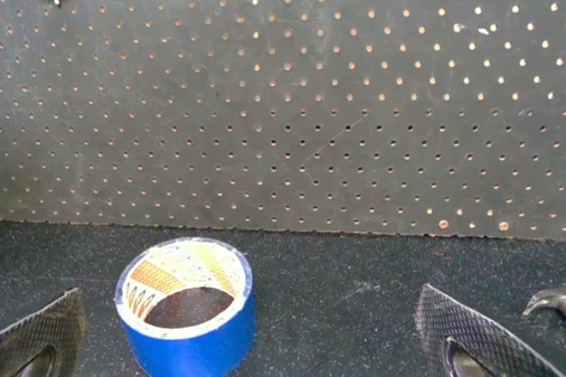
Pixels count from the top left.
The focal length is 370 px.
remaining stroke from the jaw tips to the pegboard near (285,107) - 235 millimeters
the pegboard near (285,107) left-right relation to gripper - right
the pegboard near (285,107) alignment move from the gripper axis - 25 millimeters right, 22 millimeters down
